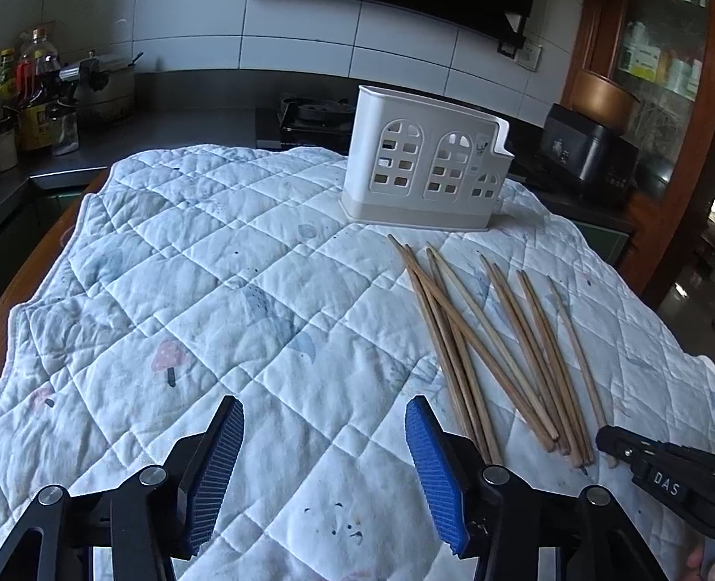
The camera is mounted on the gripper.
Q1. Is it the case that the spot at pixel (x=78, y=376) is closer to the camera than the white utensil holder?
A1. yes

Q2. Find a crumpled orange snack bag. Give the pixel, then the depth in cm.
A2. not in view

Q3. Check whether the camera can see a quilted cloth.
A3. yes

Q4. Please report the distance between the lens and the chopsticks at (x=494, y=343).
A4. about 28.1 centimetres

Q5. Relative to the camera, is the spot at pixel (x=241, y=521) nearer than the spot at pixel (x=495, y=300)?
A5. yes

